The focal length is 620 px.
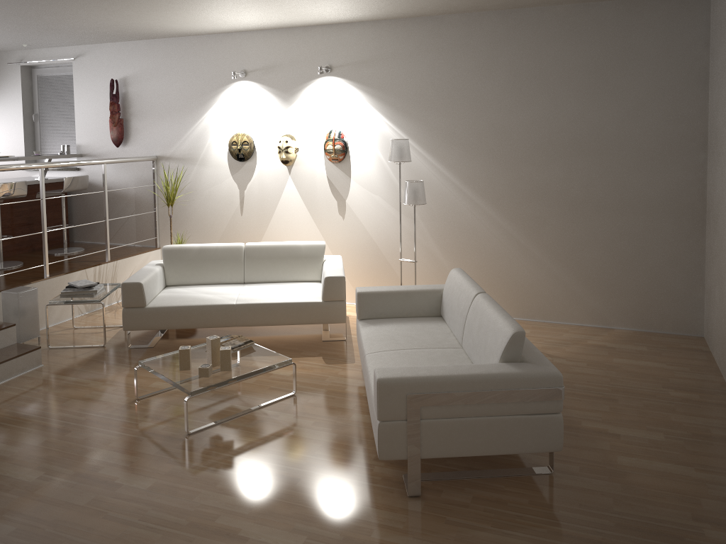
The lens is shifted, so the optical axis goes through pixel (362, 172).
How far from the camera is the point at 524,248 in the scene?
5.61m

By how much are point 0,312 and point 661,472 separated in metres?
5.00

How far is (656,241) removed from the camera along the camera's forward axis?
5206 mm

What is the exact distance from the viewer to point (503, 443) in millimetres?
2947

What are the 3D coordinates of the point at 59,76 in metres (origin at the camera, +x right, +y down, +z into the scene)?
(-3.72, -1.18, 7.63)

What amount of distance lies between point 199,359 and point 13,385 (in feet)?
4.61

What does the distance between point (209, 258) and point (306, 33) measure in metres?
2.41

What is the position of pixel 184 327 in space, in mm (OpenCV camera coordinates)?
(-1415, 1230, 4928)

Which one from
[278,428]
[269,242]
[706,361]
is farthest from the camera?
[269,242]

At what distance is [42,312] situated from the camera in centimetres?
559

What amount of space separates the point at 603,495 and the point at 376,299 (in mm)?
1963

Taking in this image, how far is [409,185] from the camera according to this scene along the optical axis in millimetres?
5269

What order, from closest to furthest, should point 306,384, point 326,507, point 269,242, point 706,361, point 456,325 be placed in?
point 326,507 < point 456,325 < point 306,384 < point 706,361 < point 269,242

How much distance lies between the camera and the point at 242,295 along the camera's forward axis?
5.14 m

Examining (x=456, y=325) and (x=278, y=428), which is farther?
(x=456, y=325)

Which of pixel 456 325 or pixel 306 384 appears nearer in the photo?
pixel 456 325

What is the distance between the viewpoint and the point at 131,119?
710 centimetres

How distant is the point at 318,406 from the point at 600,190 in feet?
9.94

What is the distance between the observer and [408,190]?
5.27 meters

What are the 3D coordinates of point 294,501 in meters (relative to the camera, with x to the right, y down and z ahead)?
(-0.32, 1.55, 2.92)

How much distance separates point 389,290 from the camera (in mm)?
4521

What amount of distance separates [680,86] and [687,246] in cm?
132

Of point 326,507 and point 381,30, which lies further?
point 381,30
